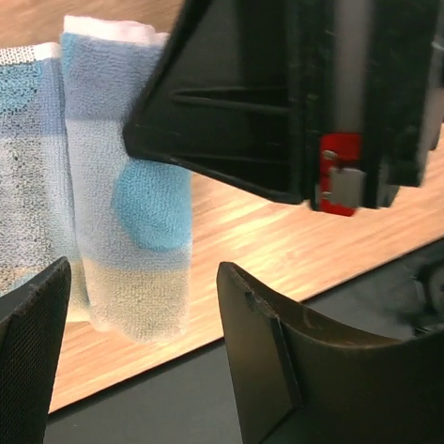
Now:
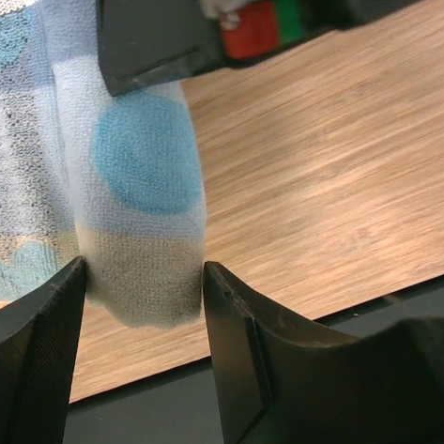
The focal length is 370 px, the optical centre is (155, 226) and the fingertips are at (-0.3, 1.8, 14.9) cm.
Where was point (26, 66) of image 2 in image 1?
[35, 115]
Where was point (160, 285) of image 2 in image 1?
[165, 309]
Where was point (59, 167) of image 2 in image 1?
[62, 207]
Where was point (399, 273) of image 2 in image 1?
[311, 284]
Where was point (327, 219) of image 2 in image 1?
[266, 245]
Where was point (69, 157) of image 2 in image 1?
[87, 204]
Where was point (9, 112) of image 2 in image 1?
[16, 155]
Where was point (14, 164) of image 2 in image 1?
[18, 203]
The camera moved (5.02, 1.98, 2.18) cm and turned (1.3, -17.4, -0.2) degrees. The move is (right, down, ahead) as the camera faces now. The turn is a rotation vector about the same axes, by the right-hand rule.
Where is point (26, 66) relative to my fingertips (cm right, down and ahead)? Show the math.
Same point in image 1: (35, 115)
Lens distortion: small
With the camera's turn undone = (35, 115) rotated by (-1.3, 17.4, 0.2) degrees = (152, 129)
Shift in x = 152 - 26 = 126 px
Pixels from centre = 152 - 155 = -3 px
Depth = (focal length * move right - pixels from centre * move ahead) / shift = (370 * 5.02 - (-3) * 2.18) / 126 = (1857.4 - (-6.54)) / 126 = 1863.94 / 126 = 14.8 cm
Right of the camera = (x - centre x) * depth / focal length = (26 - 155) * 14.8 / 370 = -5.2 cm
Down from the camera = (y - centre y) * depth / focal length = (66 - 226) * 14.8 / 370 = -6.4 cm
Offset = (right, down, depth) - fingertips = (-5.2, -6.4, 14.8) - (-0.3, 1.8, 14.9) = (-4.9, -8.2, -0.1) cm
Would closing now pinch that exact spot? no
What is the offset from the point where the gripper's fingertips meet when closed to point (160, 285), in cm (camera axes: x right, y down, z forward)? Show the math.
Same point in image 1: (165, 309)
Lens distortion: small
With the camera's turn undone = (165, 309) rotated by (-1.3, 17.4, 0.2) degrees = (282, 323)
Shift in x = 282 - 160 = 122 px
Pixels from centre = 282 - 155 = 127 px
Depth = (focal length * move right - pixels from centre * move ahead) / shift = (370 * 5.02 - 127 * 2.18) / 122 = (1857.4 - 276.86) / 122 = 1580.54 / 122 = 13.0 cm
Right of the camera = (x - centre x) * depth / focal length = (160 - 155) * 13.0 / 370 = 0.2 cm
Down from the camera = (y - centre y) * depth / focal length = (285 - 226) * 13.0 / 370 = 2.1 cm
Offset = (right, down, depth) - fingertips = (0.2, 2.1, 13.0) - (-0.3, 1.8, 14.9) = (0.5, 0.3, -1.9) cm
Would closing now pinch that exact spot? maybe
